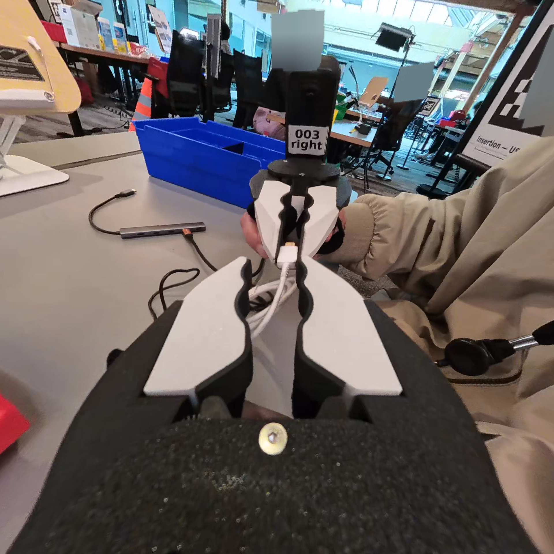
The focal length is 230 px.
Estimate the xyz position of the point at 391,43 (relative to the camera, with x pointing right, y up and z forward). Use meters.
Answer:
(1.012, 2.058, 2.045)

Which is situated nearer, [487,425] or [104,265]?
[487,425]

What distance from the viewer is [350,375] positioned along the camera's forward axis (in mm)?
66

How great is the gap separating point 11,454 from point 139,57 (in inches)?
135.51

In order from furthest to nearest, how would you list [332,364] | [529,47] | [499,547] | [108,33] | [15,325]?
1. [108,33]
2. [529,47]
3. [15,325]
4. [332,364]
5. [499,547]

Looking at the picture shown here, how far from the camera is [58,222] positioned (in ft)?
1.12

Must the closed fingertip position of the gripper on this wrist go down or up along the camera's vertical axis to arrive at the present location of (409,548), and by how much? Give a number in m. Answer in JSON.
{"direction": "down", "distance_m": 0.053}

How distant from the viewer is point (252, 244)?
8.89 inches

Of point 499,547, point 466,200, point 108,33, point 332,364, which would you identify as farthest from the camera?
point 108,33

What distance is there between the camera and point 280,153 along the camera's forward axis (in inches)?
22.72

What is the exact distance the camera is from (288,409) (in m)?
0.20

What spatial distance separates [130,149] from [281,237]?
2.275ft

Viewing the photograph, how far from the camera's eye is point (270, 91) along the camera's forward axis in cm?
200.7

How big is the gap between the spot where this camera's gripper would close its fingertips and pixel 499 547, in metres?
0.12

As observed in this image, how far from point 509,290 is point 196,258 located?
0.38m

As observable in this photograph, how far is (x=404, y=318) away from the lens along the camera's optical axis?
337mm

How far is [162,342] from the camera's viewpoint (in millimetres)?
75

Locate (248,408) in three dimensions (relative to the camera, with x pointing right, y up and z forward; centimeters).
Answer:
(-2.4, -11.1, 19.7)

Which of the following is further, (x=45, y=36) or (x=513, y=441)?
(x=45, y=36)

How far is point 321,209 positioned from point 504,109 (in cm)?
60.1

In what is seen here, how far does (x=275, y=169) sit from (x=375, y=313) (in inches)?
7.36

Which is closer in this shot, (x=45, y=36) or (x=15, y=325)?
(x=15, y=325)

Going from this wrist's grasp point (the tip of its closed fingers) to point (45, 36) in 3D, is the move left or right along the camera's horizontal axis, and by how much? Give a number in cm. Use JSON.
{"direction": "left", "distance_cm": 37.1}

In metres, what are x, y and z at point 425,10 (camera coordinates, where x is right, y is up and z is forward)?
(3.021, 5.434, 4.740)

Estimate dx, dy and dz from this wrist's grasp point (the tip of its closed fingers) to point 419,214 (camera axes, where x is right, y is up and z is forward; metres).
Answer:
(0.205, 0.079, 0.188)

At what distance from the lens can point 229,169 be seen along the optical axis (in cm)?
43.5

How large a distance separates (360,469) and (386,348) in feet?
0.12
